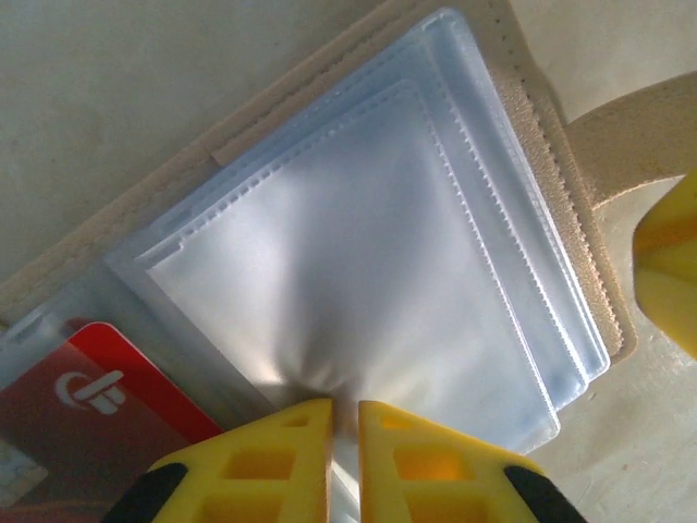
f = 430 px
the red credit card depth from viewpoint:
3.0 inches
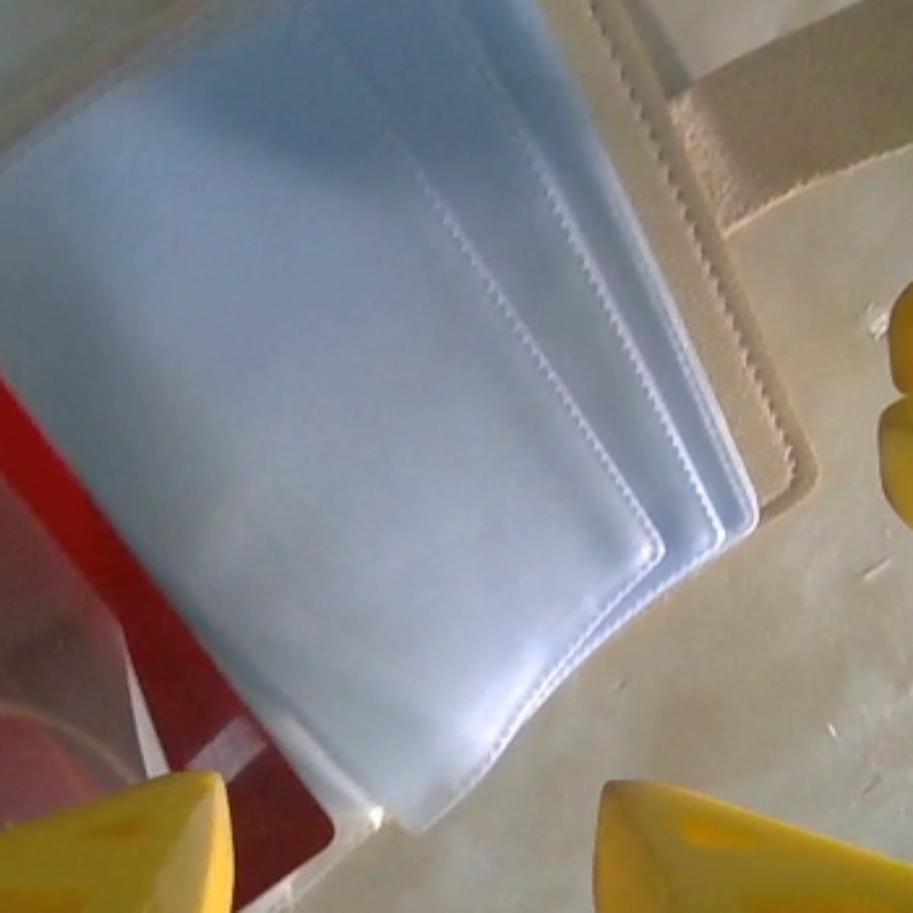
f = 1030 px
the card holder near (217, 275) depth from viewpoint:
4.6 inches
